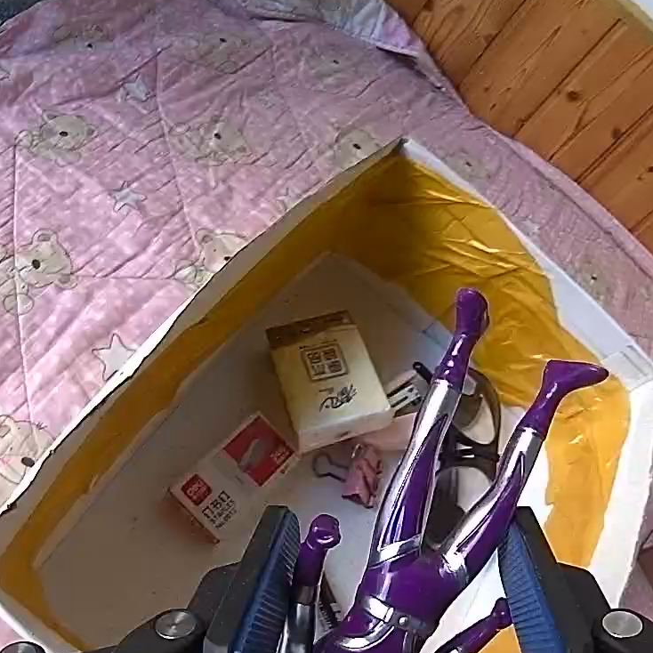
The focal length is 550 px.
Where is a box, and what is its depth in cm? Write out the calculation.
Position in the image: (335, 399)
Opposite edges: (283, 391), (372, 363)
Size in the image = sqrt((372 - 283)**2 + (391 - 363)**2) = 93 px
Real size ~ 5.2 cm
Distance from the camera = focal length * real size / size in the image = 550 * 5.2 / 93 = 30.8 cm
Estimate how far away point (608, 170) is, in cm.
57.9
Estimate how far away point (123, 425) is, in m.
0.22
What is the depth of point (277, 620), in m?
0.10
